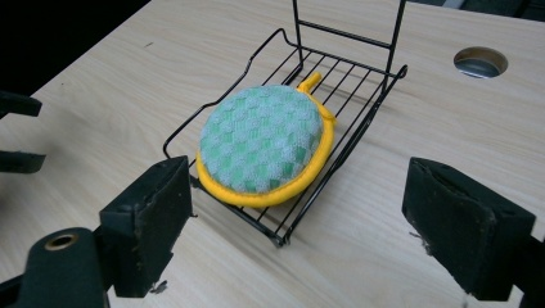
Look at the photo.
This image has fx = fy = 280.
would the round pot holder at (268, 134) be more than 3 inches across yes
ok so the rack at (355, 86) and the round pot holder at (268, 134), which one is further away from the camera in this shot the rack
